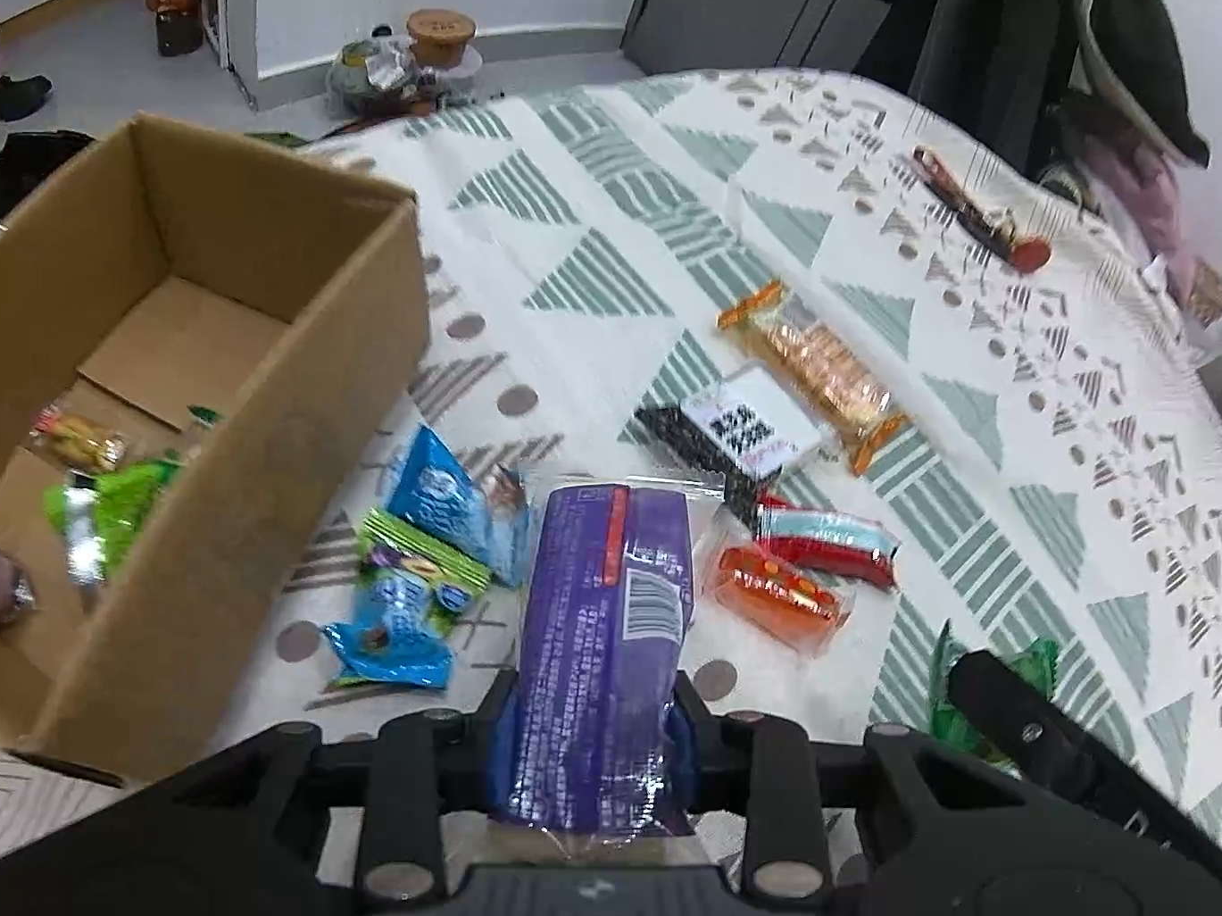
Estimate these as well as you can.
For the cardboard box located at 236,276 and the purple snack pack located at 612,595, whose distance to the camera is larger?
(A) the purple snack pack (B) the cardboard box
(B)
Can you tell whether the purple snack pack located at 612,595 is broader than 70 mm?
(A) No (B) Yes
(A)
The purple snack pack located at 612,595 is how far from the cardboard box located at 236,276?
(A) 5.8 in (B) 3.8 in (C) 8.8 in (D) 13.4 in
(C)
